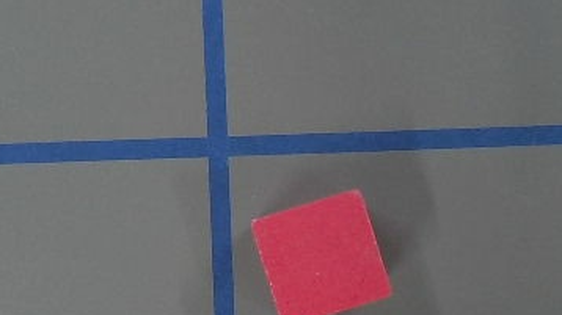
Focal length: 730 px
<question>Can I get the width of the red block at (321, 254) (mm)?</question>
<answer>48 mm</answer>
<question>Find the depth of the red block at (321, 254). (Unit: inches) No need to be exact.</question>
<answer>12 in</answer>
